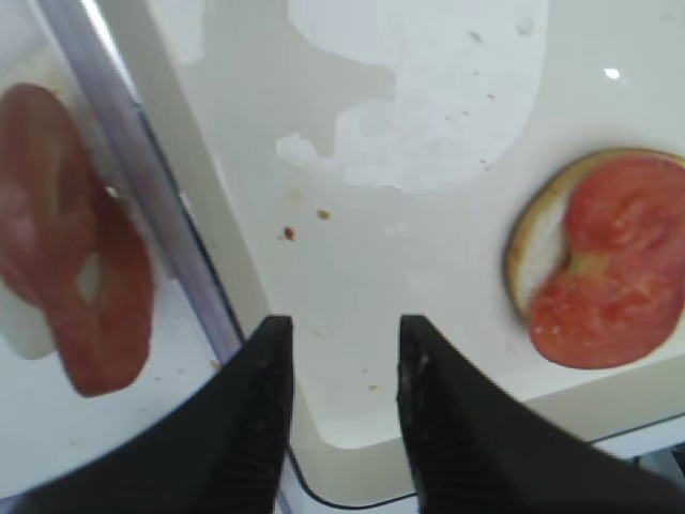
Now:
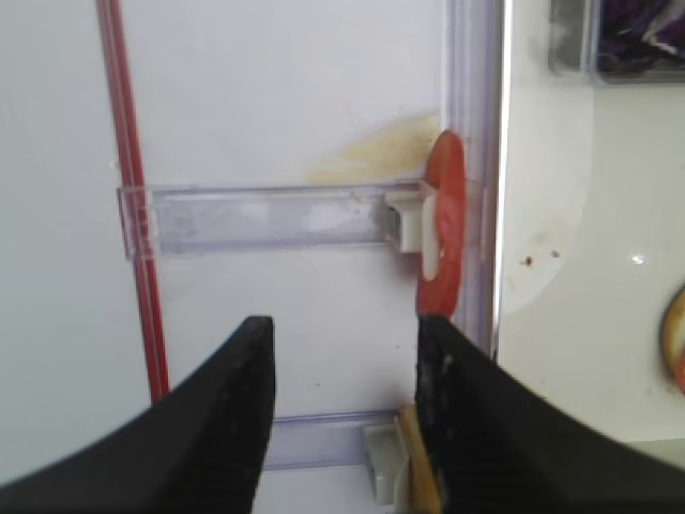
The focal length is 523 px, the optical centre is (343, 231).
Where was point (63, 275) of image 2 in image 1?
out of view
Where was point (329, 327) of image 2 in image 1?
[44, 379]
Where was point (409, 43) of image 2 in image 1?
out of view
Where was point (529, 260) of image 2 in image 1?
[289, 231]
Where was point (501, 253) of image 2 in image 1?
[243, 232]
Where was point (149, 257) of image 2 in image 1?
out of view
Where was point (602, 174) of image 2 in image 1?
[354, 83]
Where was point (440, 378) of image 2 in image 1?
on the gripper
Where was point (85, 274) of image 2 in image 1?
out of view
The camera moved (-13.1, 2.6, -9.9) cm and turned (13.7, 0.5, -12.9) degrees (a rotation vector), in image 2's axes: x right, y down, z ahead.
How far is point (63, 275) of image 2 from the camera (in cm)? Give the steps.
Same point in image 1: out of view, so can't triangulate
Estimated depth ~ 27.7 cm
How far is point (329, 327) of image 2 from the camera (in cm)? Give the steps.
Same point in image 1: (44, 379)
Lens distortion: small
Without the rotation = (44, 379) rotated by (-13.7, -0.5, 12.9) degrees = (-31, 445)
Disparity in x = -31 - 329 = -360 px
Pixels from centre = -31 - 343 = -374 px
Depth = (focal length * move right - pixels from centre * move ahead) / disparity = (523 * (-13.1) - (-374) * (-9.9)) / (-360) = (-6851.3 - 3702.6) / (-360) = -10553.9 / (-360) = 29.3 cm
